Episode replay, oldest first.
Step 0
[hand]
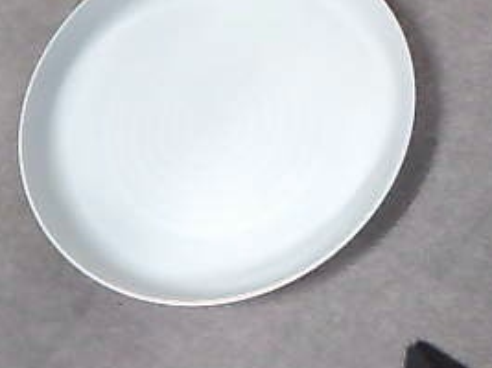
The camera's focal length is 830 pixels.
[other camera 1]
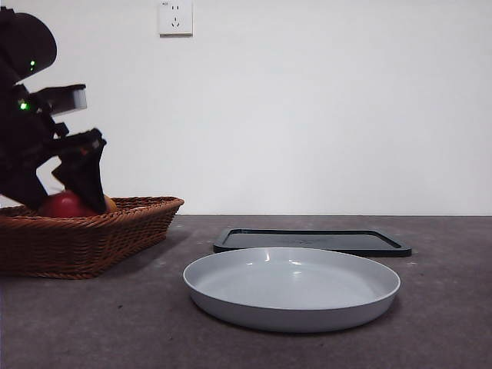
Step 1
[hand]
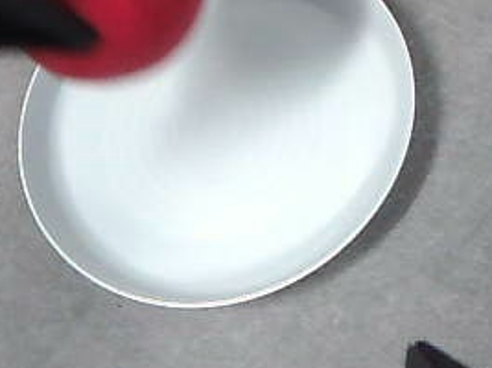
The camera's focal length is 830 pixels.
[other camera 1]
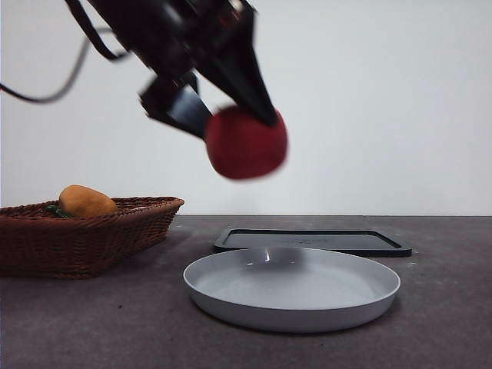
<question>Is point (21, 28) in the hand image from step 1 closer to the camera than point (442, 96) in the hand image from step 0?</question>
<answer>yes</answer>
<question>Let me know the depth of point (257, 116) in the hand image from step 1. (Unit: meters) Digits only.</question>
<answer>0.39</answer>
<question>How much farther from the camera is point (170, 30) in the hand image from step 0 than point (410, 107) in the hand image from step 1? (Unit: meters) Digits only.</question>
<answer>0.05</answer>
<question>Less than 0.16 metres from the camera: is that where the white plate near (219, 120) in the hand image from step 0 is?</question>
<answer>no</answer>
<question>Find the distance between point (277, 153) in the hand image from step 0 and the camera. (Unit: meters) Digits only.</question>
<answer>0.38</answer>
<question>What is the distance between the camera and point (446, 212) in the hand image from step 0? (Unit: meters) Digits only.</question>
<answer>0.36</answer>
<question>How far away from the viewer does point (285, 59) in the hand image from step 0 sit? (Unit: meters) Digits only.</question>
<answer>0.39</answer>
